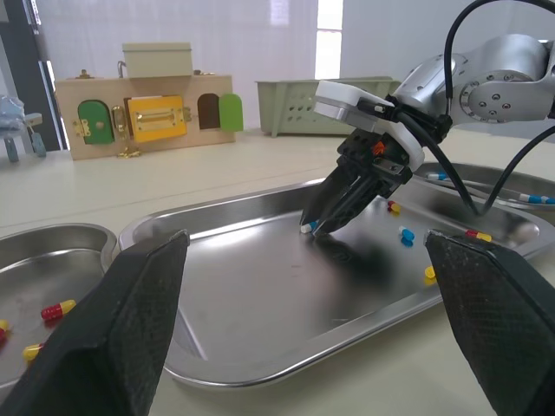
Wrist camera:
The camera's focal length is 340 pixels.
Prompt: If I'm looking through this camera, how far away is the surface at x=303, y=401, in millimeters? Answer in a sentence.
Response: The surface at x=303, y=401 has a depth from the camera of 147 mm.

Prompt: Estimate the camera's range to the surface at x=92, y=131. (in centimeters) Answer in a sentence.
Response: The surface at x=92, y=131 is at a depth of 57.6 cm.

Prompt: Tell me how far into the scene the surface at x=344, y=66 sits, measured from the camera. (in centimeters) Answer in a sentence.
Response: The surface at x=344, y=66 lies at roughly 94.1 cm from the camera.

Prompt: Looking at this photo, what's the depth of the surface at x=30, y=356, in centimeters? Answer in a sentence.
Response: The z-distance from the camera to the surface at x=30, y=356 is 18.6 cm.

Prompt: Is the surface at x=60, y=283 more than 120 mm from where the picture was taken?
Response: Yes

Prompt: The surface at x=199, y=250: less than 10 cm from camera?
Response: No

